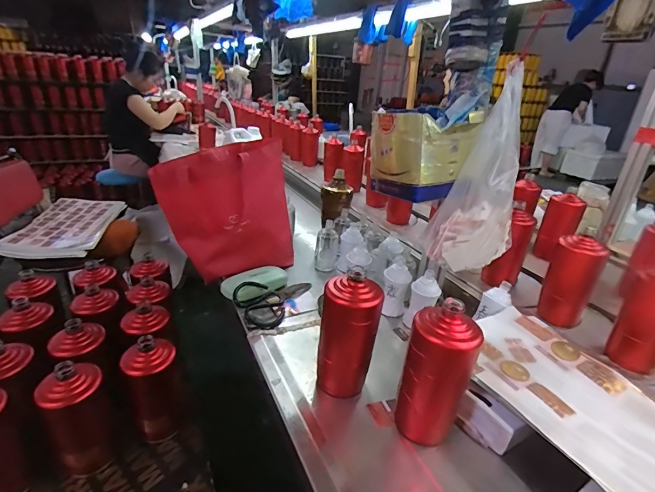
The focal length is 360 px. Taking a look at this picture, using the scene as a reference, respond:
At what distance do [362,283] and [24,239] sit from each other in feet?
4.074

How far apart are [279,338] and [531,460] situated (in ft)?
1.347

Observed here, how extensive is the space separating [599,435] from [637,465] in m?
0.043

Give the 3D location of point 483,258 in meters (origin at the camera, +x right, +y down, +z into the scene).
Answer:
(0.286, 0.023, 0.663)

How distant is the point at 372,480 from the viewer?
476 mm

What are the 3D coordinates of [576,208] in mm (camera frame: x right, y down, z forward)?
(637, -94, 919)

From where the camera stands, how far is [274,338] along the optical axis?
2.099ft

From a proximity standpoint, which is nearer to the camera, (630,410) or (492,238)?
(630,410)

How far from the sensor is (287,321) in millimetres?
691

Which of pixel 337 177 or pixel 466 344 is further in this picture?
pixel 337 177

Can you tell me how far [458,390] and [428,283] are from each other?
256 mm

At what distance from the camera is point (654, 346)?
58.1cm

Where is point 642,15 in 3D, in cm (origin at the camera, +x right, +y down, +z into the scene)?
(80.2, -58.7, 91.8)

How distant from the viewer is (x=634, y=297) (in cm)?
59.5

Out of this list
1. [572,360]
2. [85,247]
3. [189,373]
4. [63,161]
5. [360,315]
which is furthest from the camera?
[63,161]

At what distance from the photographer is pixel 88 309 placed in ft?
2.194

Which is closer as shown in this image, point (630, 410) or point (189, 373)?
point (630, 410)

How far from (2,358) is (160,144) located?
1610 mm

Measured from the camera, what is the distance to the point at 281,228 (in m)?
0.840

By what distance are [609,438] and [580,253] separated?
342mm

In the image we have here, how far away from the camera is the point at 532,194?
105.0 centimetres

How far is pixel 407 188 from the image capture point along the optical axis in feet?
1.960

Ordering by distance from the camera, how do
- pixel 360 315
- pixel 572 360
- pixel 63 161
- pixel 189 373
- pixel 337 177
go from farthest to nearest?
1. pixel 63 161
2. pixel 189 373
3. pixel 337 177
4. pixel 572 360
5. pixel 360 315
